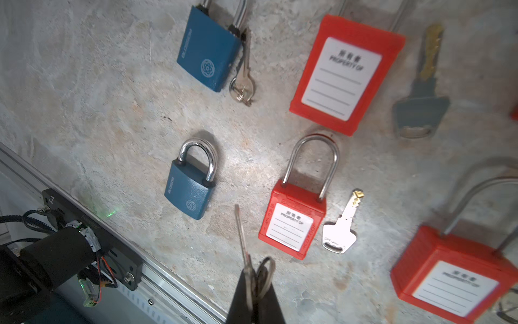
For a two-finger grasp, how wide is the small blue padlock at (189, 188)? Roughly 1.7 inches
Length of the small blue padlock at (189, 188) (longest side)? Roughly 2.7 inches
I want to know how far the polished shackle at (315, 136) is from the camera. Roughly 4.5 inches
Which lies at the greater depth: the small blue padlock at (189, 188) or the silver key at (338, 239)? The small blue padlock
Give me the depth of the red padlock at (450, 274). Roughly 4.1 inches
